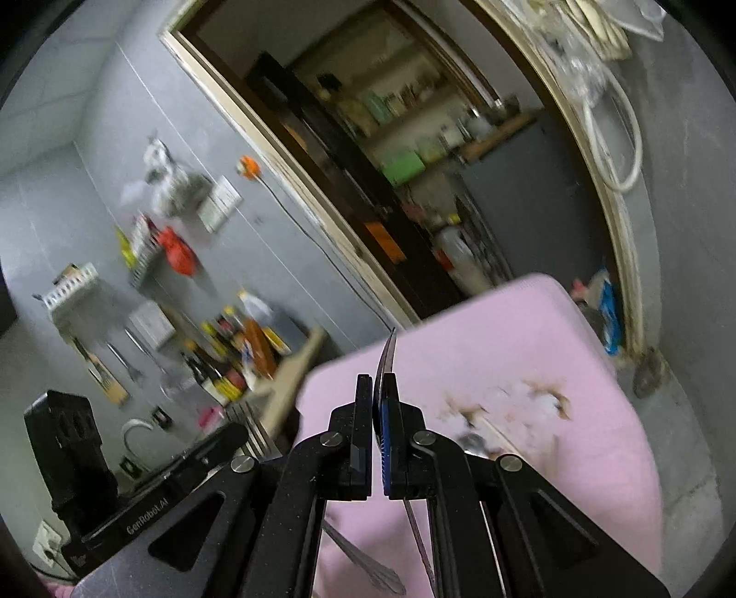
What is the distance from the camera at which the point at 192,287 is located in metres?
0.919

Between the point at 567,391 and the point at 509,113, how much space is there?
1086mm

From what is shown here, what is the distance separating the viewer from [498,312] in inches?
15.79

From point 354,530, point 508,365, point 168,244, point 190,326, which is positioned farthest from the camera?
point 190,326

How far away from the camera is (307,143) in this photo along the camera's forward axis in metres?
1.330

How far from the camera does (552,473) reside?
184 millimetres

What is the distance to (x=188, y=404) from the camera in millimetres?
876

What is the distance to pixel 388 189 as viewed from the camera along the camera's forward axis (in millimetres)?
1474

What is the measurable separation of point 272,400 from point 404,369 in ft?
1.382

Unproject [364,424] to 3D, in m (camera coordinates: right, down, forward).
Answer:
(-0.002, 0.038, 0.090)

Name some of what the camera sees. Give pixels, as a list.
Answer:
- metal spoon (389, 357)

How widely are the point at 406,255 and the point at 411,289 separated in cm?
65.4

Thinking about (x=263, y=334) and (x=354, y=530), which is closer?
(x=354, y=530)

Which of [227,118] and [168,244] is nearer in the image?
[227,118]

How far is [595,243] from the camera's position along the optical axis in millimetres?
895

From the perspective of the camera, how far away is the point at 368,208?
1465 mm

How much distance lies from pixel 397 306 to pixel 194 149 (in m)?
0.788

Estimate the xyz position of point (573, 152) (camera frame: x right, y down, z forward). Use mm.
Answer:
(558, -434, 530)
